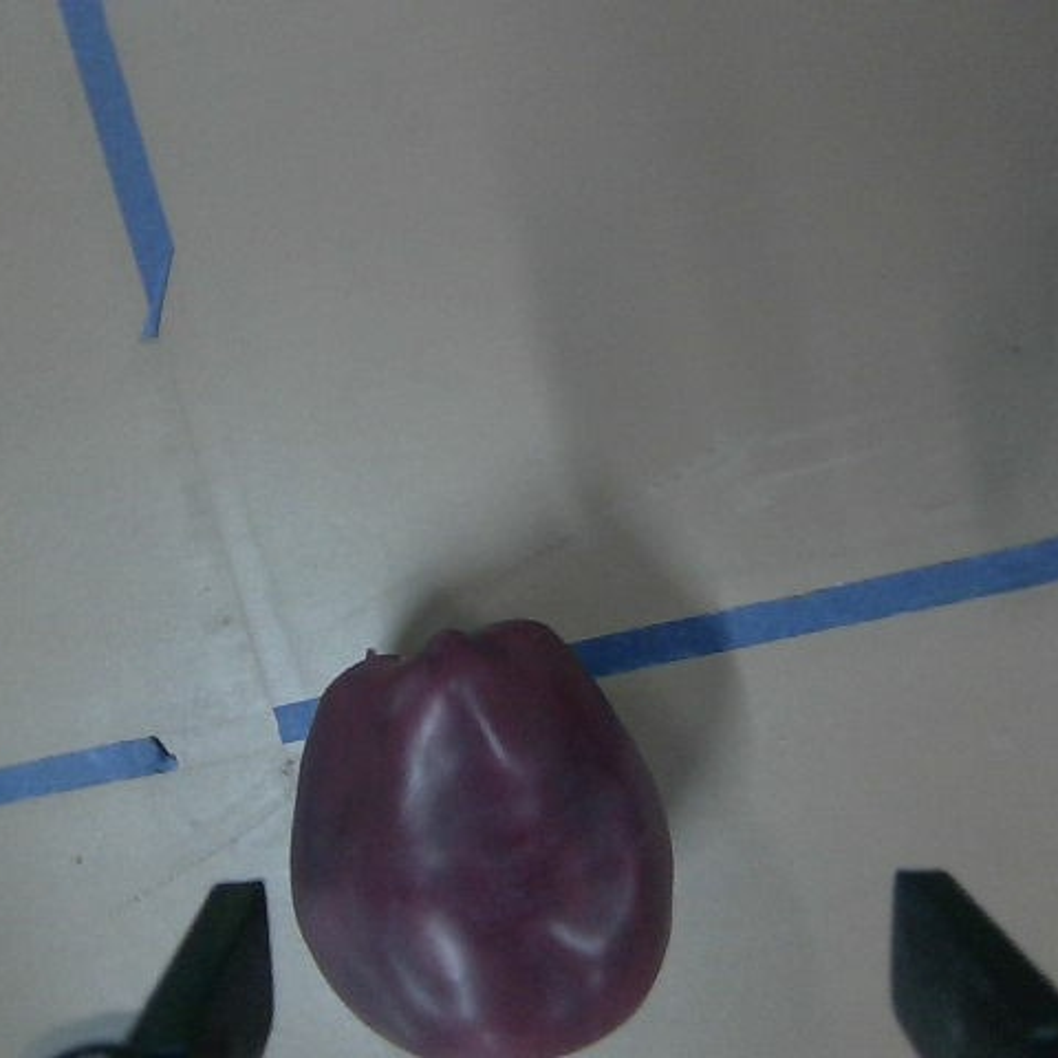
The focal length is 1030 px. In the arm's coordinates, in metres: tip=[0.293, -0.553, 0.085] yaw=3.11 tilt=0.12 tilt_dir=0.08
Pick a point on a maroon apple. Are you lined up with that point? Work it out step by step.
Maroon apple: at (481, 836)
Where the gripper would land: (585, 795)
Gap right in the image ≈ -0.020 m
Gap up in the image ≈ -0.007 m
Image right, in the arm's axes = (cos(yaw), sin(yaw)) = (cos(3.11), sin(3.11)) = (-1.000, 0.032)
Image up, in the arm's axes = (-sin(yaw), cos(yaw)) = (-0.032, -1.000)
Move = gap right × image right + gap up × image up = -0.020 × (-1.000, 0.032) + (-0.007) × (-0.032, -1.000) = (0.020, 0.006) m
New position = tip + move = (0.293, -0.553) + (0.020, 0.006) = (0.313, -0.547) m
Length of the move = √(0.020² + 0.006²) = 0.021 m
Lined up (within 0.02 m)? 0.021 ≥ 0.02, so no
